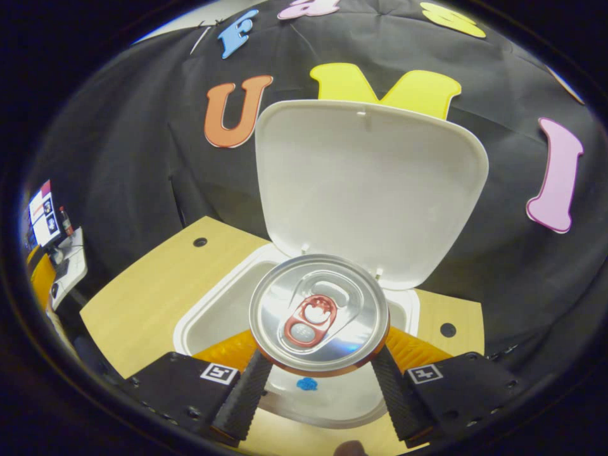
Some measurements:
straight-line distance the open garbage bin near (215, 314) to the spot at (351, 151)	8.4 inches
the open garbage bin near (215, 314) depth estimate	6.9 inches
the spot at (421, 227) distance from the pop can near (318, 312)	4.6 inches
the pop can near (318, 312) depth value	3.8 inches
